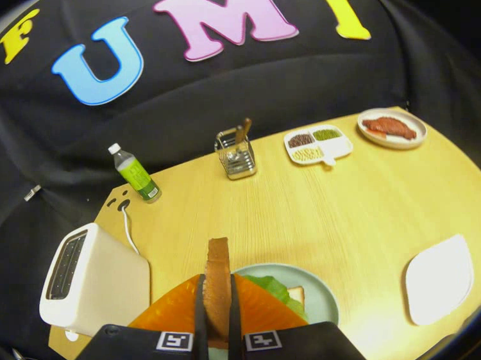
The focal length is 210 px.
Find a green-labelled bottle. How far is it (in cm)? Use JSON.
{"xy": [135, 173], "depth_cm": 54.0}
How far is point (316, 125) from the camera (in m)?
0.56
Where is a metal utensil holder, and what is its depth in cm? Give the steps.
Pixel: (236, 154)
Opposite edges: (219, 158), (252, 148)
Size in the image = √((252 - 219)² + (158 - 148)²) = 34 px
Real size ≈ 7.9 cm
Depth = focal length · real size / size in the image = 210 · 7.9 / 34 = 48.8 cm
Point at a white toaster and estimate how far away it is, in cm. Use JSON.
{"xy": [92, 282], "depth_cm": 21.2}
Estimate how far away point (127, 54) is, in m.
0.45
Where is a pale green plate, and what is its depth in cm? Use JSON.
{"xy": [320, 292], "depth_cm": 22.6}
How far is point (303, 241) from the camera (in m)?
0.32
